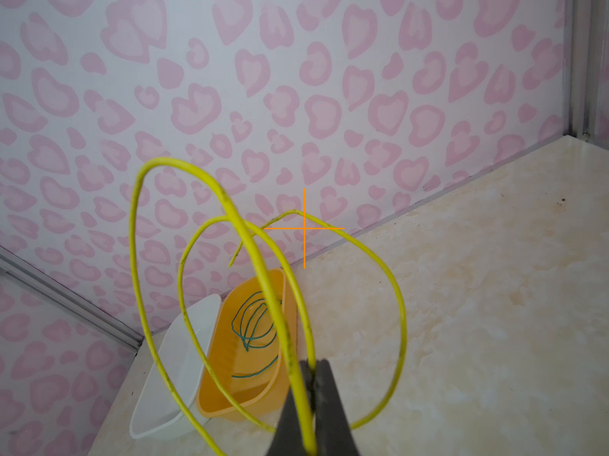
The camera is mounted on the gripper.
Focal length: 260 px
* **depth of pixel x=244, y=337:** 52.2 cm.
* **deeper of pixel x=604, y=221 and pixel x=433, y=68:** Pixel x=433, y=68.
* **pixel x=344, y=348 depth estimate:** 40.5 cm.
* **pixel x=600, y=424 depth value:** 22.3 cm.
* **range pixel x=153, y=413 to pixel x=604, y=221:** 78.0 cm.
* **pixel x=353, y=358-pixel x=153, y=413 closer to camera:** Pixel x=353, y=358.
